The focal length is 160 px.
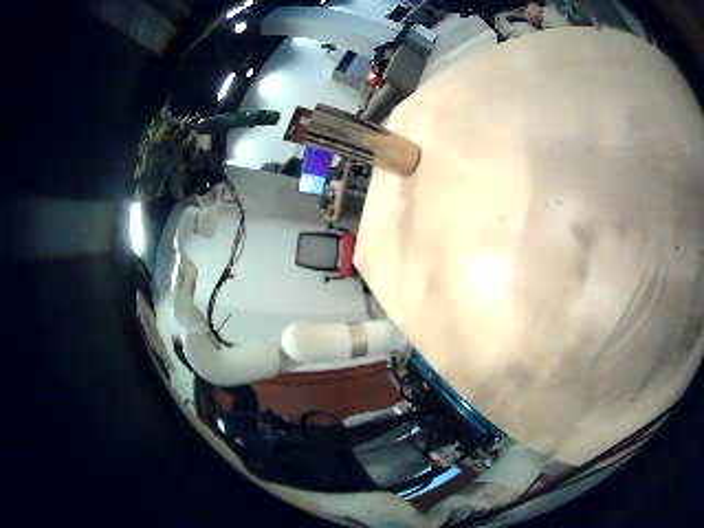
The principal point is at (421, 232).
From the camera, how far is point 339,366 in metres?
1.19

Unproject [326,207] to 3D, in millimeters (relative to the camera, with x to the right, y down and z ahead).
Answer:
(-1206, -309, 1876)

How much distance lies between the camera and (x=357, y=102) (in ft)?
10.53

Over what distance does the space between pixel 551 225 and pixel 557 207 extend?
23mm

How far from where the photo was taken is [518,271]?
19.1cm

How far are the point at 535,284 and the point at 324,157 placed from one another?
6.974 feet

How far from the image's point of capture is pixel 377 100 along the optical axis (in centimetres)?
241.3

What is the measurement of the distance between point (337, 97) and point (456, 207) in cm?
456.0

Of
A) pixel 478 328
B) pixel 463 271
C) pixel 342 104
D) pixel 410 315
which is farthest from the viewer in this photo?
pixel 342 104

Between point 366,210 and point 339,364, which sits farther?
point 339,364

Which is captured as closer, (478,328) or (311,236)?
(478,328)

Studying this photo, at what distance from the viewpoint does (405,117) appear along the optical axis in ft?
1.76

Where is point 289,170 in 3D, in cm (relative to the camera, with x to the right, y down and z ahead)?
(-244.1, -113.4, 237.0)

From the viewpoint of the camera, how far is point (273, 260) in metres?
1.53

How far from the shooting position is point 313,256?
165.5cm

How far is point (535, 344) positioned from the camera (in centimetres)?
15.0

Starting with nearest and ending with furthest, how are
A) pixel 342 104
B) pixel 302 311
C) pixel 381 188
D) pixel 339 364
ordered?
pixel 381 188
pixel 339 364
pixel 302 311
pixel 342 104

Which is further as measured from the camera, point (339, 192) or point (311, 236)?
point (311, 236)

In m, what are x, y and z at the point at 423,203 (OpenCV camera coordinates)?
(0.001, -0.066, 0.368)

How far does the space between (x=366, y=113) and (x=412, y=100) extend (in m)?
3.18

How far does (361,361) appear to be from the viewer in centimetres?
134.5

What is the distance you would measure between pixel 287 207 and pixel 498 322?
2.71 metres

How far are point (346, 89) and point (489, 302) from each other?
16.019 feet
